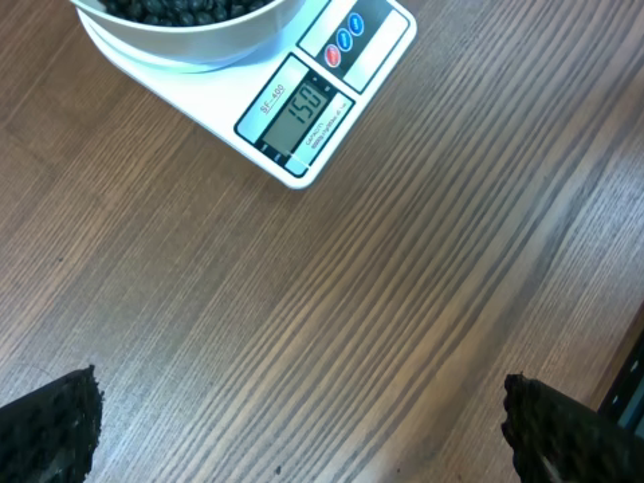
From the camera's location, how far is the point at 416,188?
1.015 ft

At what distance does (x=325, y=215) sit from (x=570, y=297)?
0.608 feet

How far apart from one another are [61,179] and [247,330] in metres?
0.161

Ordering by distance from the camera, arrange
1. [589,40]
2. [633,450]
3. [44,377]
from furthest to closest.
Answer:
[589,40]
[44,377]
[633,450]

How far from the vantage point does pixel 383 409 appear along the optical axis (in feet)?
0.962

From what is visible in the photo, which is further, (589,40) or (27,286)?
(589,40)

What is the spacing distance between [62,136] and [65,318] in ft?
0.402

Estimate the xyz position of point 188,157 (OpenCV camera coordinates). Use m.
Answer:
(-0.092, -0.057, 0.296)

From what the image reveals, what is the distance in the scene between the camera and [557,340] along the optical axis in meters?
0.309

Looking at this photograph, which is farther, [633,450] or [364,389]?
[364,389]

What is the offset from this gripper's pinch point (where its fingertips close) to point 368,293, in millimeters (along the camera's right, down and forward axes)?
(34, 1, 204)

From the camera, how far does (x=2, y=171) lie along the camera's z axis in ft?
0.931

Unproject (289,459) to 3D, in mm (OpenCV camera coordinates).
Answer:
(-22, 144, 285)

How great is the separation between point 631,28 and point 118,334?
1.436 ft

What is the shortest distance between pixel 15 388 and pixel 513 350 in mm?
332

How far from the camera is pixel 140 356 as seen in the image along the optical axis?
0.923 feet

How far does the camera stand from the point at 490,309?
307 millimetres

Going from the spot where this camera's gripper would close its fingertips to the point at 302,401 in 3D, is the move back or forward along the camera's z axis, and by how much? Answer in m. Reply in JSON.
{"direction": "forward", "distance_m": 0.194}

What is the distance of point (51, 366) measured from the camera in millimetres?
275

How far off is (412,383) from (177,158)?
0.221 meters

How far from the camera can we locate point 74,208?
11.26 inches

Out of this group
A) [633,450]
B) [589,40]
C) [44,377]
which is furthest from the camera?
[589,40]

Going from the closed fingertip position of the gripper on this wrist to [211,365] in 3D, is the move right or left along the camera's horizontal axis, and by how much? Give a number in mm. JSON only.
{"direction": "left", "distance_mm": 70}

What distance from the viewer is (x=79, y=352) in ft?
0.912

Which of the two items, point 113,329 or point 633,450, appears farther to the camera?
point 113,329

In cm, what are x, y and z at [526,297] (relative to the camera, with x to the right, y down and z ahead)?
(14.5, 3.9, 31.0)

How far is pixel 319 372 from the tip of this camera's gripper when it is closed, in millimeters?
203
